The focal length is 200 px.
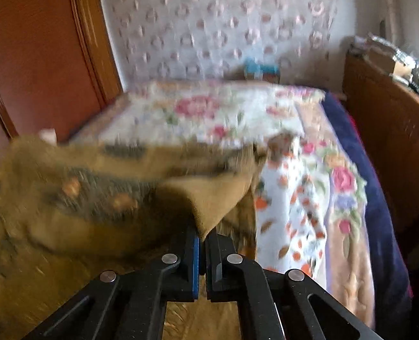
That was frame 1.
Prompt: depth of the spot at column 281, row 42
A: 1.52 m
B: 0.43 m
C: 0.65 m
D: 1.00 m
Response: A

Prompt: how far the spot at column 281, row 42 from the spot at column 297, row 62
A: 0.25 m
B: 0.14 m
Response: A

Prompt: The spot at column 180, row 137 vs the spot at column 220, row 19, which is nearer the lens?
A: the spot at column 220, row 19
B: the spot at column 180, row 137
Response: B

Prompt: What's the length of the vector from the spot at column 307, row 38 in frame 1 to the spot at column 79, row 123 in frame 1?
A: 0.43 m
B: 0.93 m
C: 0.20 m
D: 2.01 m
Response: D

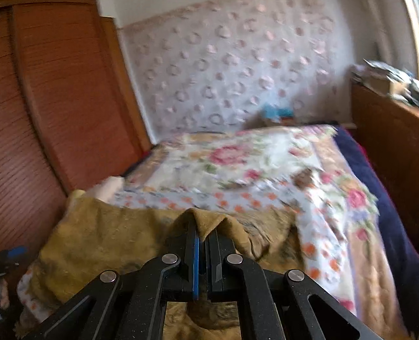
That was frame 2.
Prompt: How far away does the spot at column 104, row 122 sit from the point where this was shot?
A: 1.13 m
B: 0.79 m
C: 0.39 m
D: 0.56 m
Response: A

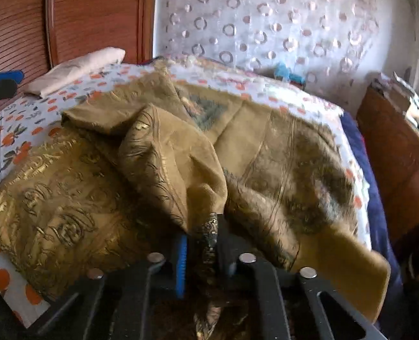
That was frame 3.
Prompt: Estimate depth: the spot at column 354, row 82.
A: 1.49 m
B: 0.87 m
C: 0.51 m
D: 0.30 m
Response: A

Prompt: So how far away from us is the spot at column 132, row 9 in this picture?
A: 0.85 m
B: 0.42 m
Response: A

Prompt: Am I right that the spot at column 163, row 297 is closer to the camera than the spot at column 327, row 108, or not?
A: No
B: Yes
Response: B

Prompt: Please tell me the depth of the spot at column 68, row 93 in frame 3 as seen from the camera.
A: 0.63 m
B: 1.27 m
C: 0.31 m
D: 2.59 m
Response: C

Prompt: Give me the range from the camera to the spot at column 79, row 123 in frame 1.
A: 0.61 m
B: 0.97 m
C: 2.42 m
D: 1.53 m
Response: B

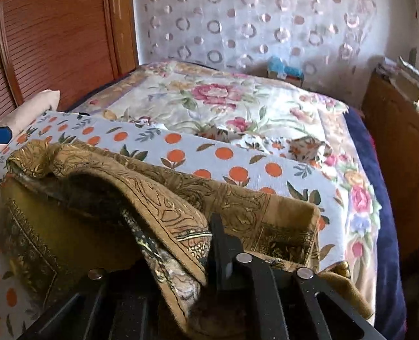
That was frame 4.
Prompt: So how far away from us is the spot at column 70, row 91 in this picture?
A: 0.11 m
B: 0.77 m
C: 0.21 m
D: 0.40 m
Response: B

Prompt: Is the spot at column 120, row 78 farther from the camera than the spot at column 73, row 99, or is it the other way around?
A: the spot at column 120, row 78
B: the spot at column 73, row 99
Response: A

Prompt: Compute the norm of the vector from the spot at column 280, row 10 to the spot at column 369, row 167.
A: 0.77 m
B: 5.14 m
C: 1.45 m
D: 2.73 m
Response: C

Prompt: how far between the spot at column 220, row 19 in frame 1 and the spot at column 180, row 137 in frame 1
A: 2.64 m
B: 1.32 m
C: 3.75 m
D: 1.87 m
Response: B

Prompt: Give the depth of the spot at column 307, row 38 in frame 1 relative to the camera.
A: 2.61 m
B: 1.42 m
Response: B

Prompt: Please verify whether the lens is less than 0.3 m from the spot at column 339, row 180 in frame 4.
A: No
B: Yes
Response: A

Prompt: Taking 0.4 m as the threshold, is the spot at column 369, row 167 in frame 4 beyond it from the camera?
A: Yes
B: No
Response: A

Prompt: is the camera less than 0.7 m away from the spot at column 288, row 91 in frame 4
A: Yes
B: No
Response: B

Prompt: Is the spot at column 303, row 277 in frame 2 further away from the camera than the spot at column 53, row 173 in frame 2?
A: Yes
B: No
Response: B

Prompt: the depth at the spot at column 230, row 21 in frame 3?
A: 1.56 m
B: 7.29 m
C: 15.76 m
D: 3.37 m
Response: A

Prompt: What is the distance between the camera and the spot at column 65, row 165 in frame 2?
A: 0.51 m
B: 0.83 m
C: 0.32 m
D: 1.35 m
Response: B

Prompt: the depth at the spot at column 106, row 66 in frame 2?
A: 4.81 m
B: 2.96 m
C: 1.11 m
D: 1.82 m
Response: C

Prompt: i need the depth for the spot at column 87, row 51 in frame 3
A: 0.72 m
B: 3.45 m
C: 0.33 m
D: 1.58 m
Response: A

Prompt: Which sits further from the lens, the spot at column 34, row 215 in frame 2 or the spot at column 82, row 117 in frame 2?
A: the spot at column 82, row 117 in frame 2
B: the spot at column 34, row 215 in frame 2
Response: A

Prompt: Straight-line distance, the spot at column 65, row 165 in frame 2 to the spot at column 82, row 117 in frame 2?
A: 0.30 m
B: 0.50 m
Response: A

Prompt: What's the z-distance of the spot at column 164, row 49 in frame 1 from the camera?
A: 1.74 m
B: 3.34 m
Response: A

